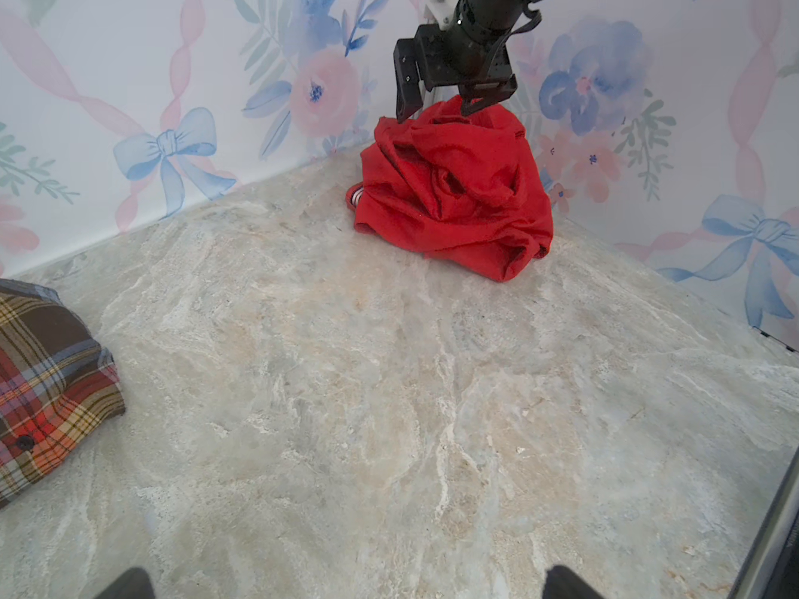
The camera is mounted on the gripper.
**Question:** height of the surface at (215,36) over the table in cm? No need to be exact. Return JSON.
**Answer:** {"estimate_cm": 17}

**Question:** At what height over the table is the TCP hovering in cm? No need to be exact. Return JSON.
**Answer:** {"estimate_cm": 25}

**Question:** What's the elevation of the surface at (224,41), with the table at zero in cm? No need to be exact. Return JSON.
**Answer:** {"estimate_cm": 17}

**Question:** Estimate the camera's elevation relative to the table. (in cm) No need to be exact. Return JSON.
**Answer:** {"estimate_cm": 35}

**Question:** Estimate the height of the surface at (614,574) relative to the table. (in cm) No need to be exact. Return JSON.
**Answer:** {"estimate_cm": 0}

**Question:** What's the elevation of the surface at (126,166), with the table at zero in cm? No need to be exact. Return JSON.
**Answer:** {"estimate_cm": 6}

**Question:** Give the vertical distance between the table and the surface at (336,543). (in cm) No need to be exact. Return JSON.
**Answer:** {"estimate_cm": 0}

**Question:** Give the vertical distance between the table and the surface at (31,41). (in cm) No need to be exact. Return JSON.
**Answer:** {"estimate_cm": 20}

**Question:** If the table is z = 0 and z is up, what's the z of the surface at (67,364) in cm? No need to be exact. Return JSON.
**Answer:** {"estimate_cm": 6}

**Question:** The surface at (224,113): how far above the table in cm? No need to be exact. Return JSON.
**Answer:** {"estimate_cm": 9}

